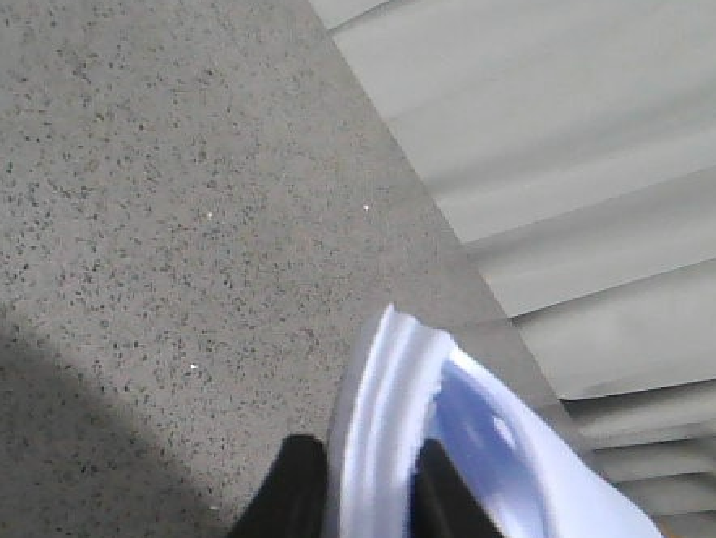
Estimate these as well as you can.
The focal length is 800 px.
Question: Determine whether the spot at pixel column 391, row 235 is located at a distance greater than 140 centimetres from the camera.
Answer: no

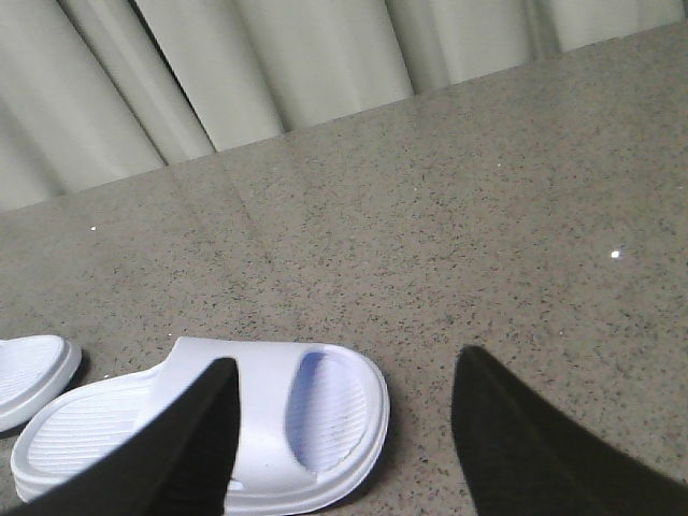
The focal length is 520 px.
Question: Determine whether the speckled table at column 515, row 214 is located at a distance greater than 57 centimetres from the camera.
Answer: no

